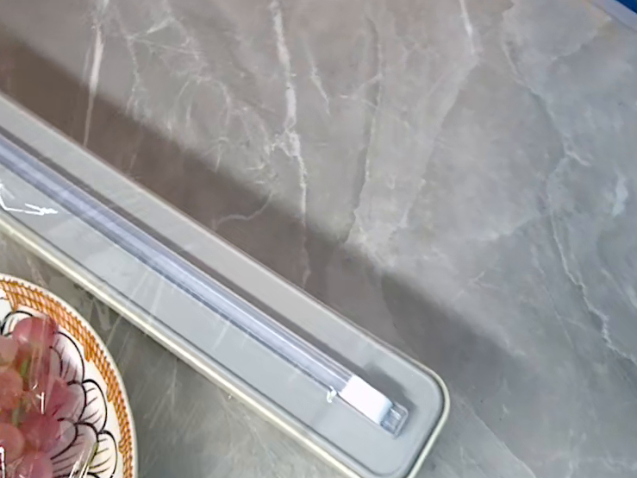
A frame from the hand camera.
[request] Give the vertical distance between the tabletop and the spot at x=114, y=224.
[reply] about 65 mm
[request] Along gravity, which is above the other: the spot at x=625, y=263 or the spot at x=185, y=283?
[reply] the spot at x=185, y=283
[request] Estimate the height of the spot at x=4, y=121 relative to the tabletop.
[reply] about 59 mm
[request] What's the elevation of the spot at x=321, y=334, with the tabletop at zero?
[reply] about 61 mm
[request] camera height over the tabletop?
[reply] about 306 mm
